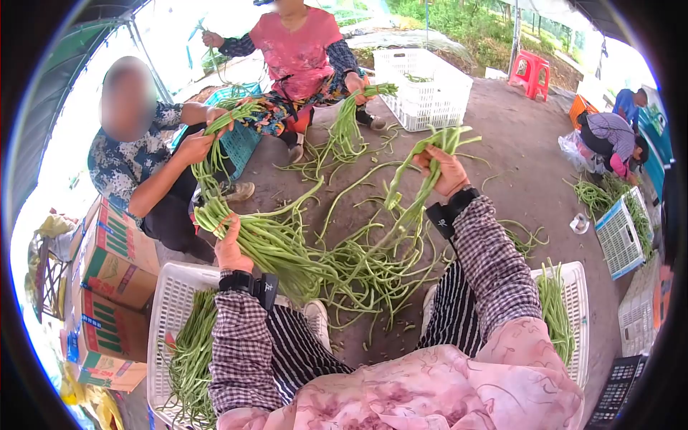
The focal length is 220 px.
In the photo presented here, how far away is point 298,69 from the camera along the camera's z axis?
885 mm

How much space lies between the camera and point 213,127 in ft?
1.808

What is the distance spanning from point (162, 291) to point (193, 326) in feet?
0.535

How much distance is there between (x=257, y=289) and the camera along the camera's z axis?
34.2 centimetres

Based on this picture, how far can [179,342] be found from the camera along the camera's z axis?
50.9cm

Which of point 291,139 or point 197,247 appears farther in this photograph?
point 291,139

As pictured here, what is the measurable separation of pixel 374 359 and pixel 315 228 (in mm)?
553

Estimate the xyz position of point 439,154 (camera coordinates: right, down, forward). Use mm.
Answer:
(180, -117, 375)

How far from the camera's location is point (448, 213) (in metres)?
0.370

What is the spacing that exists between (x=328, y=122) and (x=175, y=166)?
95.5 cm

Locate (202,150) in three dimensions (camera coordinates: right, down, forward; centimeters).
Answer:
(-43.7, -20.5, 55.3)

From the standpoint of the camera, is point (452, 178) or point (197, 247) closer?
point (452, 178)

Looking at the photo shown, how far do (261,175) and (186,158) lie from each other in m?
0.588

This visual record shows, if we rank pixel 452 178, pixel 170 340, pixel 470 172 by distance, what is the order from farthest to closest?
pixel 470 172 → pixel 170 340 → pixel 452 178

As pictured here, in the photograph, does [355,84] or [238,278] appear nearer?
[238,278]

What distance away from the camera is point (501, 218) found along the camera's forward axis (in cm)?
74.1

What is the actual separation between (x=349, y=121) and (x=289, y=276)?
63.9cm

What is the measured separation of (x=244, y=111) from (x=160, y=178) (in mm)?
339

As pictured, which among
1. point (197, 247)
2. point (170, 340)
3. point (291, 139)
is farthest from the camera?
point (291, 139)

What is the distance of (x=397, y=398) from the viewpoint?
196 millimetres

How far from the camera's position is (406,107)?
101.7 cm

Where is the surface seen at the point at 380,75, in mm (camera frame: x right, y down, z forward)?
(240, -927, 1215)

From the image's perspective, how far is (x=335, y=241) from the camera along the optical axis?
0.843 metres
